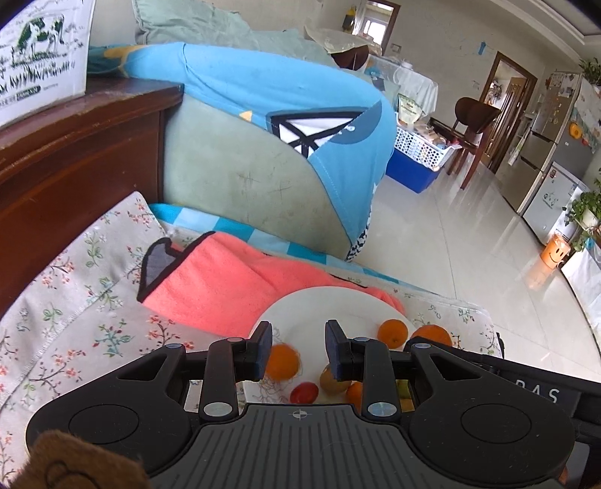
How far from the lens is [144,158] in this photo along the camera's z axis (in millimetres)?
325

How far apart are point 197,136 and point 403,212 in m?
1.204

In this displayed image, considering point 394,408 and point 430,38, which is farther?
point 430,38

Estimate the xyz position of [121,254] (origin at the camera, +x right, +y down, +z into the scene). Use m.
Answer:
(-0.211, -0.006, 0.281)

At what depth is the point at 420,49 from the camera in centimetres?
305.6

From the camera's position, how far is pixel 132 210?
30.9 cm

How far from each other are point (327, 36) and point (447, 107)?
276.0cm

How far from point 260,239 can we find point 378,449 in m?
0.359

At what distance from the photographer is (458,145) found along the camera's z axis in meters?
1.416

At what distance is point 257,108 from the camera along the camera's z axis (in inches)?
11.98

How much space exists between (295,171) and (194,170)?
157 mm

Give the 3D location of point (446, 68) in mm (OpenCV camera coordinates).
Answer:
(2192, -2891, 3087)

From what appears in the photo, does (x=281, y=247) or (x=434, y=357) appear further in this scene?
(x=281, y=247)

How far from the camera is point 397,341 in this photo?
265mm

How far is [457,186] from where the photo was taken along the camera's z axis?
6.878 ft

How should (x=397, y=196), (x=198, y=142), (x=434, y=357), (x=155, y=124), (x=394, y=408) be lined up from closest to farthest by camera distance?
(x=394, y=408)
(x=434, y=357)
(x=155, y=124)
(x=198, y=142)
(x=397, y=196)

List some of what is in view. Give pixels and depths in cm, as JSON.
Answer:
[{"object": "blurred orange", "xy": [282, 362], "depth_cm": 22.6}]

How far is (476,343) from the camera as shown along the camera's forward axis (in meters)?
0.328
